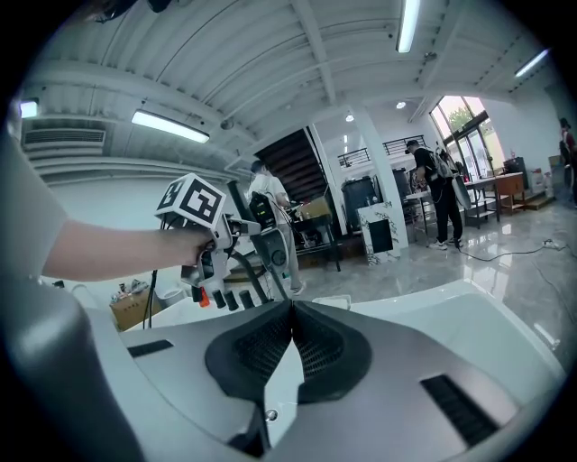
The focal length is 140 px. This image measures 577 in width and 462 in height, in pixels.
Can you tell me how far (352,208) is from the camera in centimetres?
275.8

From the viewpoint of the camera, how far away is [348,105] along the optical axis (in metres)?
2.232

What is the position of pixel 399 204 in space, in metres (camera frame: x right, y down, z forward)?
(2.056, -0.438, 2.149)

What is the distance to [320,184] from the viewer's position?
4.604 meters

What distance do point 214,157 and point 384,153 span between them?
4.102 meters

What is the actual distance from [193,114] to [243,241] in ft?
12.615

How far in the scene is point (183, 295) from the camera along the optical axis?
1.973 metres

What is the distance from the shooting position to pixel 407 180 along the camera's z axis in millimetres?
2408

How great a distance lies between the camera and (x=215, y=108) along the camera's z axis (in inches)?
72.60

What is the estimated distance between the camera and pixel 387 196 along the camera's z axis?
2.217 m

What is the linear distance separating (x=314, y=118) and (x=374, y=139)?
139.4cm

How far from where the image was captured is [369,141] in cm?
221.3

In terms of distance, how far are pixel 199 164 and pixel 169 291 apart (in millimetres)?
3256

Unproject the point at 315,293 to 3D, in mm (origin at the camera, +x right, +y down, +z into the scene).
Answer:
(355, 940, 1824)

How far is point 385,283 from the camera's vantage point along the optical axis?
146.0cm

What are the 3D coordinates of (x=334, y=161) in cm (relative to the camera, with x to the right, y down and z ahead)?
(131.3, -193.1, 369.2)

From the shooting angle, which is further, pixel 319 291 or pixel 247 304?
pixel 319 291

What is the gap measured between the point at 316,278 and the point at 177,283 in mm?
2917

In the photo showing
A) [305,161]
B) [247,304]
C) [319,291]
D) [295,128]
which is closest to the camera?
[247,304]

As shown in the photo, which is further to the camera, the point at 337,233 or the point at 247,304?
the point at 337,233

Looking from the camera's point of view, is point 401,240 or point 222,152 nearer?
point 401,240

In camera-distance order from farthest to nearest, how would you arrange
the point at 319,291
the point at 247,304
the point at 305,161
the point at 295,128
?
1. the point at 305,161
2. the point at 295,128
3. the point at 319,291
4. the point at 247,304

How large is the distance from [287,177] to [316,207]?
2.134 meters
